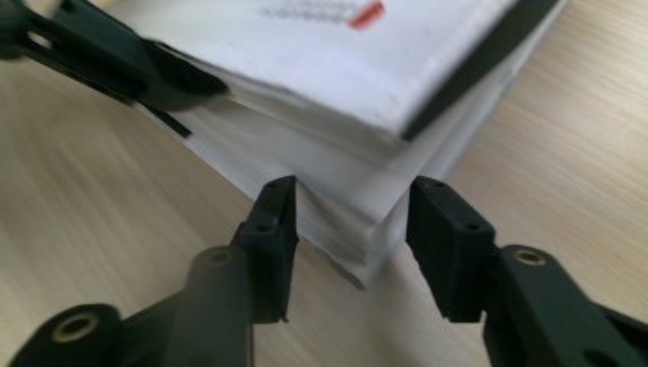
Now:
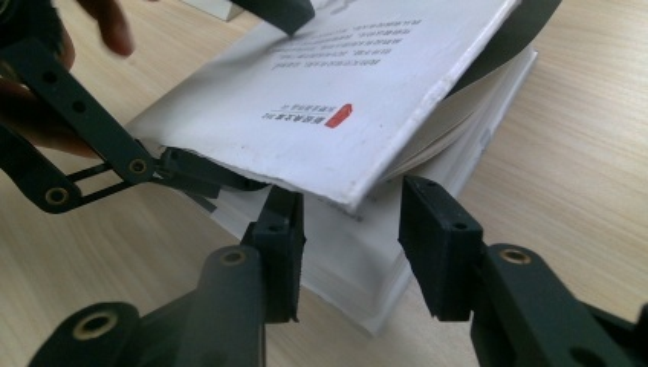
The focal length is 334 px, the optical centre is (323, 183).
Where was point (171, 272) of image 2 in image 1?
[137, 203]
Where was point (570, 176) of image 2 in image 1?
[596, 129]
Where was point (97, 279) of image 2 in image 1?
[47, 205]
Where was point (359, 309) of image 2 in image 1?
[351, 256]
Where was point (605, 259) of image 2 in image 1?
[626, 219]
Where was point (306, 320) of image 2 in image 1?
hidden
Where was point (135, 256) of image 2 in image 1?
[94, 182]
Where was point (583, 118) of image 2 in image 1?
[617, 66]
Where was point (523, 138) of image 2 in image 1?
[548, 83]
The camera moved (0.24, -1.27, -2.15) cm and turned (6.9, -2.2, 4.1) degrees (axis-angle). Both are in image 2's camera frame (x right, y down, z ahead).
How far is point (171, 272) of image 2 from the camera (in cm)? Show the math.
Same point in image 1: (137, 203)
Lens distortion: small
With the camera's turn undone = (137, 203) rotated by (-6.9, 2.2, -4.1) degrees = (154, 256)
Shift in x = 154 - 171 = -17 px
Pixels from centre = 154 - 323 = -169 px
Depth = (focal length × move right - pixels from centre × move ahead) / shift = (334 × 0.24 - (-169) × (-2.15)) / (-17) = (80.16 - 363.35) / (-17) = -283.19 / (-17) = 16.7 cm
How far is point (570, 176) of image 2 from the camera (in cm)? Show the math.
Same point in image 1: (596, 129)
Lens distortion: small
With the camera's turn undone = (596, 129) rotated by (-6.9, 2.2, -4.1) degrees = (610, 148)
Shift in x = 610 - 570 = 40 px
Pixels from centre = 610 - 323 = 287 px
Depth = (focal length × move right - pixels from centre × move ahead) / shift = (334 × 0.24 - 287 × (-2.15)) / 40 = (80.16 - (-617.05)) / 40 = 697.21 / 40 = 17.4 cm
